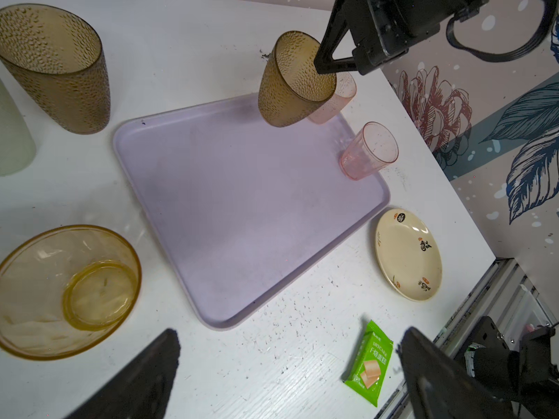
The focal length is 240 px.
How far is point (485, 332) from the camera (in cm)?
42.6
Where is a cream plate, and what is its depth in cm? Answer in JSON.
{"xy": [406, 246], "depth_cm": 43.2}
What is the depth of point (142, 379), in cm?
7.2
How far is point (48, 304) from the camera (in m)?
0.204
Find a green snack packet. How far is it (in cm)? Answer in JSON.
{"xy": [368, 371], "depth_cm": 30.7}
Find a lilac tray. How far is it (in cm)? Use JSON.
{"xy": [252, 203], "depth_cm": 33.8}
